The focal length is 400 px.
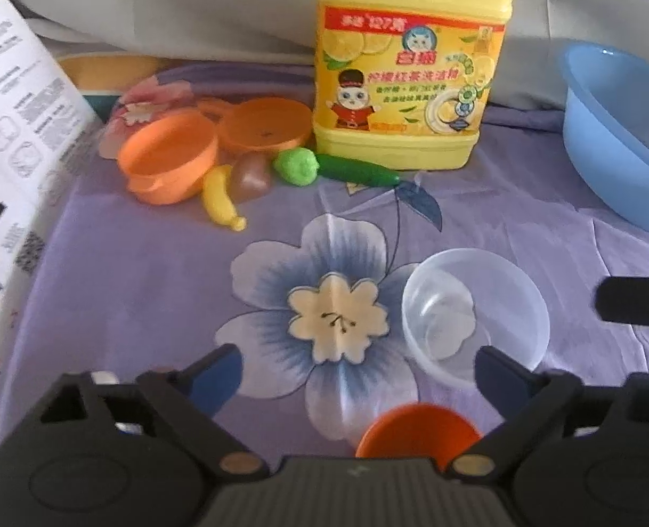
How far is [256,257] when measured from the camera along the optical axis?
11.23 inches

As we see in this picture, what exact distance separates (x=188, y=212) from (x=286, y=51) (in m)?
0.190

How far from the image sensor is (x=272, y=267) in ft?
0.916

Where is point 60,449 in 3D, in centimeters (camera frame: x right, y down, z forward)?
(-5.1, 3.5, 5.6)

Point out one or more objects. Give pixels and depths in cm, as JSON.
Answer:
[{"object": "purple floral cloth", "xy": [140, 284], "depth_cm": 26.9}]

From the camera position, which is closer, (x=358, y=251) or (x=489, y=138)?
(x=358, y=251)

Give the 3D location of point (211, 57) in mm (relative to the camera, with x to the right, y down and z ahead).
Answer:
(-119, -208, 354)

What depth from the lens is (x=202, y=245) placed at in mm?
292

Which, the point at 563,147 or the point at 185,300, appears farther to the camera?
the point at 563,147

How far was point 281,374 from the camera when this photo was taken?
23.1cm

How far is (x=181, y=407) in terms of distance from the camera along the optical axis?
7.9cm

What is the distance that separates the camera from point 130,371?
0.229 metres

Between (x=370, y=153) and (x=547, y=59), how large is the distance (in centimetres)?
26.5

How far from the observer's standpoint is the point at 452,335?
24.5cm

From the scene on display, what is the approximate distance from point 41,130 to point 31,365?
28.2 cm

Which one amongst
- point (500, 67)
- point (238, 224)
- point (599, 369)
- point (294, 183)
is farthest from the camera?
point (500, 67)

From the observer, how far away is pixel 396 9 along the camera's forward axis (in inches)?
8.94

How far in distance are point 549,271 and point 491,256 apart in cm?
8.2
